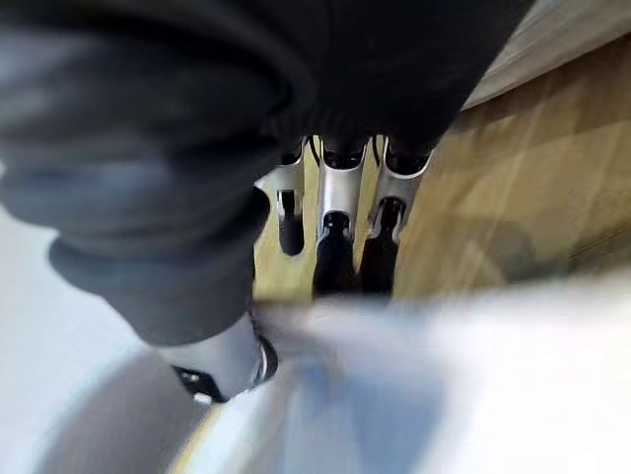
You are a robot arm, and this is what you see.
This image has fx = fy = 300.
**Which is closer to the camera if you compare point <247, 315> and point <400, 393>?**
Should be point <247, 315>.

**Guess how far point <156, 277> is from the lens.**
I'd say 5.5 cm.

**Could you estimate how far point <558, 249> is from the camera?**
Estimated at 9.2 cm.

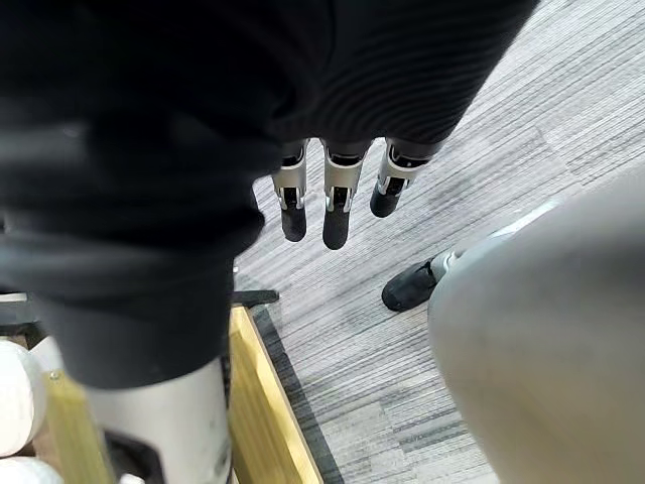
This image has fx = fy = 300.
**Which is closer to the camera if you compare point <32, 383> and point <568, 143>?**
Should be point <32, 383>.

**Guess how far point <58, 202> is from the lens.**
I'd say 4.2 cm.

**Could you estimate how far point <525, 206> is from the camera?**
Estimated at 48.5 cm.

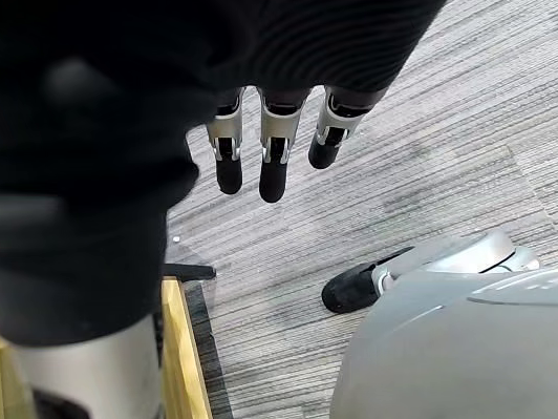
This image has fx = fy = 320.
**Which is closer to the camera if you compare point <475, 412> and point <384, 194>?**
Should be point <475, 412>.

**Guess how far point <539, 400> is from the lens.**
I'd say 7.2 cm.

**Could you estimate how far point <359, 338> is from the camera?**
Estimated at 14.8 cm.

